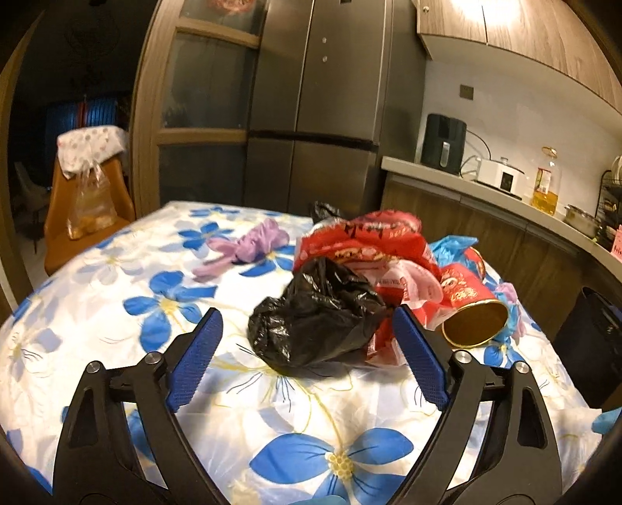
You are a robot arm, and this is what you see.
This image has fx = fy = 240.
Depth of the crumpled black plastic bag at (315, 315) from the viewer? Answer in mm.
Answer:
146 mm
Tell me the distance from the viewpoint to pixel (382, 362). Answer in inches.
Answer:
6.1 in
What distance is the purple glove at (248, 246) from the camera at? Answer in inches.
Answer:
11.0 in
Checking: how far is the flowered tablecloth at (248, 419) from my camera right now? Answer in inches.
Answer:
4.5 in
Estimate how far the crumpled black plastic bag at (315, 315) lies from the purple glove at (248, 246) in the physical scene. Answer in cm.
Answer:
15.8 cm
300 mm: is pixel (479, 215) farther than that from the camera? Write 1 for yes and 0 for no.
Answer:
1
